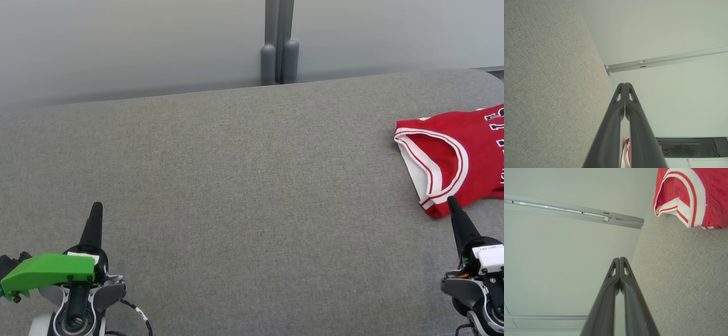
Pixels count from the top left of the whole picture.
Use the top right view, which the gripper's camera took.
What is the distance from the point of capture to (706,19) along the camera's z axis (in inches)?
16.23

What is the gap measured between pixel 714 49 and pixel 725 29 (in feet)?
0.291

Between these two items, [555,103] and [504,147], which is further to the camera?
[555,103]

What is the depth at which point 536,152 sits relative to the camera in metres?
0.171

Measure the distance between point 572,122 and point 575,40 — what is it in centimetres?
20.0

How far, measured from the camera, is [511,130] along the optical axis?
0.145m

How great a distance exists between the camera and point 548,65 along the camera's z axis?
0.205 m

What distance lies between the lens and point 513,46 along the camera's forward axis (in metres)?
0.154

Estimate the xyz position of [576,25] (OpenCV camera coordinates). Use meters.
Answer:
(-0.106, -0.158, 0.307)

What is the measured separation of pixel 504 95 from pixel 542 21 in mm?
141

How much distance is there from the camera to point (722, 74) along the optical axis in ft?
1.822

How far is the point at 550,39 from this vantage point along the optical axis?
21.5 cm

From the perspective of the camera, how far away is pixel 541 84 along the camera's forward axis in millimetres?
190

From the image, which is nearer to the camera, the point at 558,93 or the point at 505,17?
the point at 505,17

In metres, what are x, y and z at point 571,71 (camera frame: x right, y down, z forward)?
(-0.100, -0.029, 0.260)

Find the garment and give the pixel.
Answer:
[628,151]

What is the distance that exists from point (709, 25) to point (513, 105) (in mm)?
632

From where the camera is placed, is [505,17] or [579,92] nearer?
[505,17]
